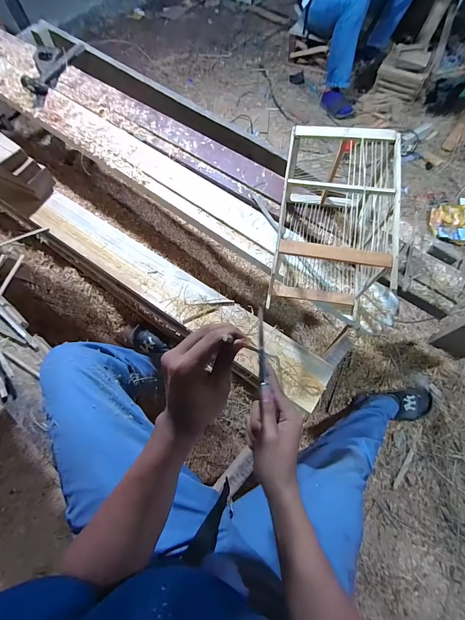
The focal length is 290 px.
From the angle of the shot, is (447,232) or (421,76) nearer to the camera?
(447,232)

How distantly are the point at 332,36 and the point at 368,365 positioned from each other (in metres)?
1.841

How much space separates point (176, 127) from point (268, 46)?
1892 millimetres

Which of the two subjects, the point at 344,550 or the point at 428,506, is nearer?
the point at 344,550

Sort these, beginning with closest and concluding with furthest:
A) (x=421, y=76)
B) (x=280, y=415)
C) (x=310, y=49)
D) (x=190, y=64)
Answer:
(x=280, y=415) < (x=421, y=76) < (x=310, y=49) < (x=190, y=64)

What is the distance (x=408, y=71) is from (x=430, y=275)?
1.733 m

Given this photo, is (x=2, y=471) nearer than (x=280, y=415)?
No

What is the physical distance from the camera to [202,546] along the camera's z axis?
40.6cm

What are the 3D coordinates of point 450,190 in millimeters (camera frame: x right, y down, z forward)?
(1167, -639, 1556)

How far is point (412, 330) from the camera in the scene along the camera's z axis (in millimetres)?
1242

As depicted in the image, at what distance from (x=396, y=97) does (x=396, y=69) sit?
14.5cm

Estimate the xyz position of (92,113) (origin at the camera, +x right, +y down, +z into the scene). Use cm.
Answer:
(-50.1, -70.4, 104.0)

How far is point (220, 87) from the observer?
80.01 inches

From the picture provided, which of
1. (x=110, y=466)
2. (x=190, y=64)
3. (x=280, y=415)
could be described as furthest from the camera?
(x=190, y=64)

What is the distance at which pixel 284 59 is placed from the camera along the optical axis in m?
2.095

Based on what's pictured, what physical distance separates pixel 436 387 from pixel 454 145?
142.9 centimetres

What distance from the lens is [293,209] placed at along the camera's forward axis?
81.4cm

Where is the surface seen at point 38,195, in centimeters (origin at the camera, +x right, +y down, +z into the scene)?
(-55.5, -32.7, 82.8)

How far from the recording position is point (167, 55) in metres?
2.204

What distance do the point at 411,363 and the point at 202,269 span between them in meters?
0.906

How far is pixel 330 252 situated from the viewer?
534mm

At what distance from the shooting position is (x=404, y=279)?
2.338 ft

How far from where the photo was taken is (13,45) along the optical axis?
124.8cm
